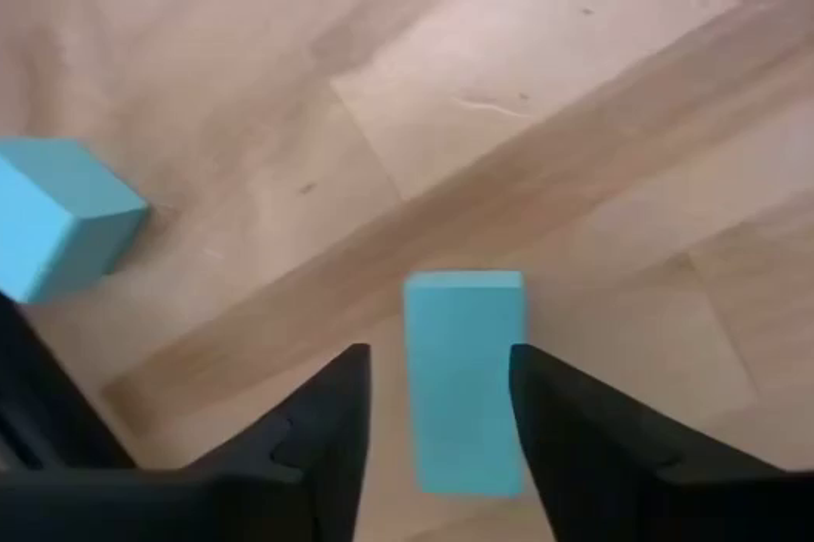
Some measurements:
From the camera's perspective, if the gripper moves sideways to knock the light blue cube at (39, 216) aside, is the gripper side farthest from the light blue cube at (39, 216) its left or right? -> right
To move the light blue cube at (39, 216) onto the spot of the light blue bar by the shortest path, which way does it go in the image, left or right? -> right
